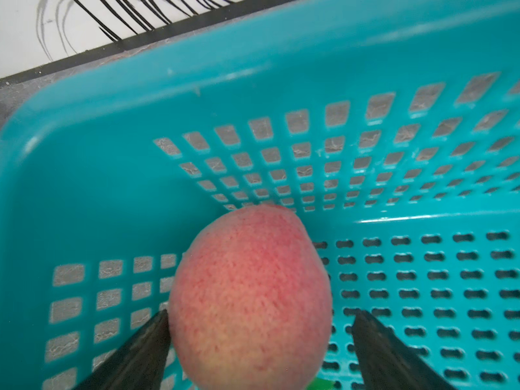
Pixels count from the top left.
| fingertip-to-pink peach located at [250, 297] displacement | 0 in to the left, 1 in up, 0 in back |
